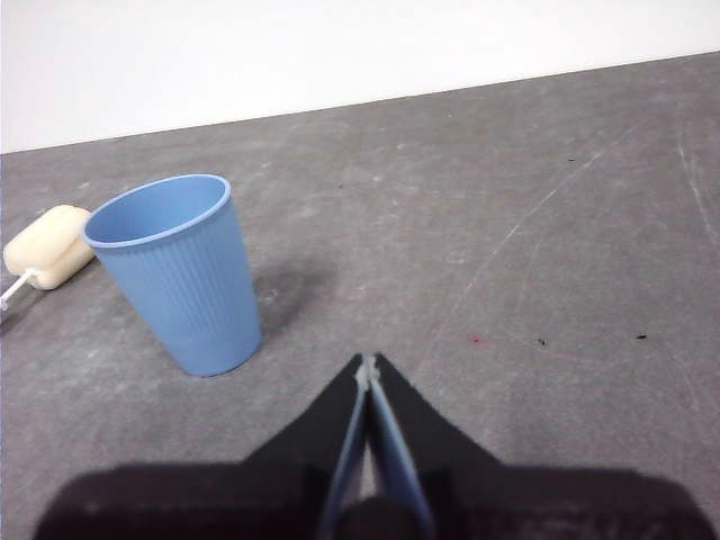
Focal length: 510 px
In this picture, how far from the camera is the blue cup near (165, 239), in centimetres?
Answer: Maybe 25.4 centimetres.
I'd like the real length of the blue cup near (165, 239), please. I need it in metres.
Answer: 0.121 metres end to end.
